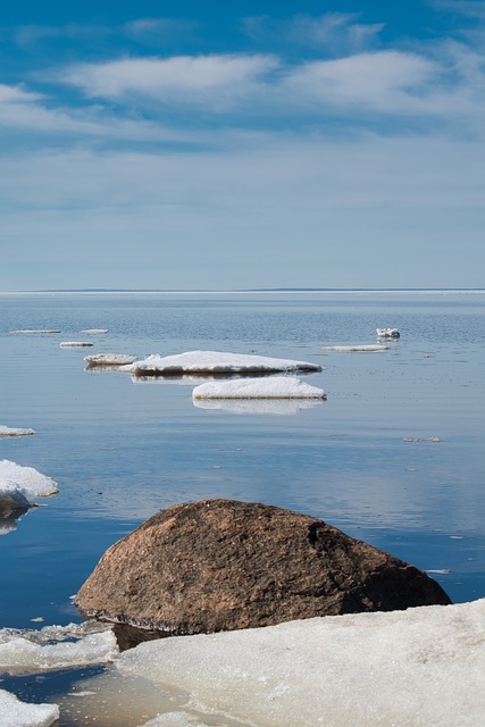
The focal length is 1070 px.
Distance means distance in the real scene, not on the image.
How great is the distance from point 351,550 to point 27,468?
5.16m

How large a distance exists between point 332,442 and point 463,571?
6.18m

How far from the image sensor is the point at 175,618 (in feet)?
20.9

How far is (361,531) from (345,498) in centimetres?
135

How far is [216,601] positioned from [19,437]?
27.8 ft

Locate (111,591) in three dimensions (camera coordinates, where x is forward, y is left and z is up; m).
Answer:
(6.73, 0.82, -1.43)

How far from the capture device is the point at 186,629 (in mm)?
6324

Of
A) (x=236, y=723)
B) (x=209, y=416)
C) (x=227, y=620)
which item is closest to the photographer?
(x=236, y=723)

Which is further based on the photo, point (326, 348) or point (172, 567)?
point (326, 348)

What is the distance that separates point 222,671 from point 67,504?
4705 millimetres

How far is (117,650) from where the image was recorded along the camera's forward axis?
5957 mm

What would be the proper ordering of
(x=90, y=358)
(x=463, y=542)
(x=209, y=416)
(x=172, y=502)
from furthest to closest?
(x=90, y=358), (x=209, y=416), (x=172, y=502), (x=463, y=542)

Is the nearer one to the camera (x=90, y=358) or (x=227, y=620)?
(x=227, y=620)

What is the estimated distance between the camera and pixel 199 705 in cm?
510

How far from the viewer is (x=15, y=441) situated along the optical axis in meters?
14.1

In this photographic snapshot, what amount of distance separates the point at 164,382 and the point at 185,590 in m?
17.2

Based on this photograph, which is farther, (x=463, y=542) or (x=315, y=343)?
(x=315, y=343)

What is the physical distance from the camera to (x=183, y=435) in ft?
47.6

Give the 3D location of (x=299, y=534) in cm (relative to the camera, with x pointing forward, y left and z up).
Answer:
(675, -36, -108)

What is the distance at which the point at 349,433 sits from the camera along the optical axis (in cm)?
1454

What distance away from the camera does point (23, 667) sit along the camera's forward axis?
5707mm

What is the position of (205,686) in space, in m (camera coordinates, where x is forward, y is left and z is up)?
(5.31, 0.19, -1.60)

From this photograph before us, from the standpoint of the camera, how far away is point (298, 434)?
14523 mm
